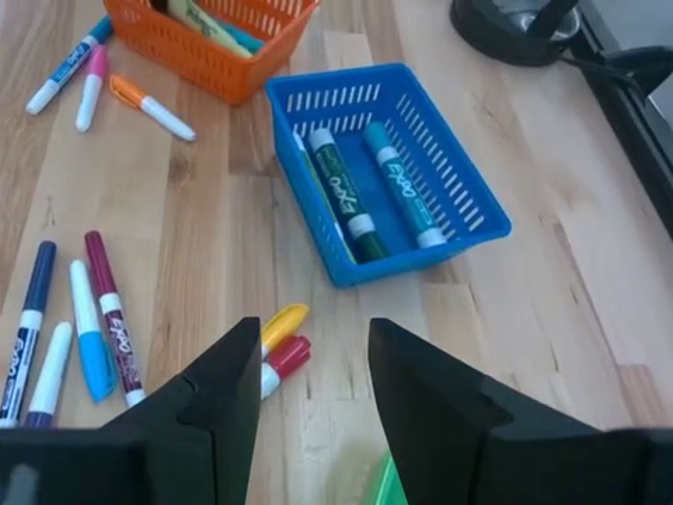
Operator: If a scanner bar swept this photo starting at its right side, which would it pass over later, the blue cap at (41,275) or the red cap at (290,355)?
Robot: The blue cap
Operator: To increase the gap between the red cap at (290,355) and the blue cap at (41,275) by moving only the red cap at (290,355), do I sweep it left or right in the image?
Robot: Right
